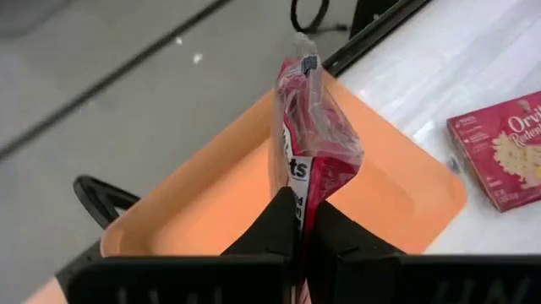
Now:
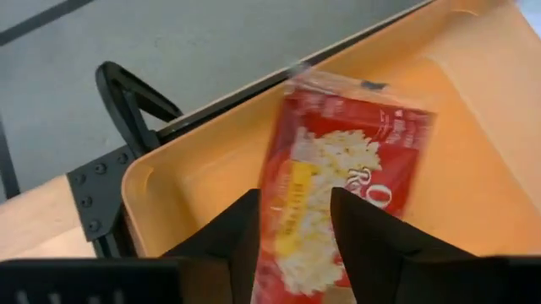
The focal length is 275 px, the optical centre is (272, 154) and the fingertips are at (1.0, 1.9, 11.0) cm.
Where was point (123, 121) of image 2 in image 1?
[101, 214]
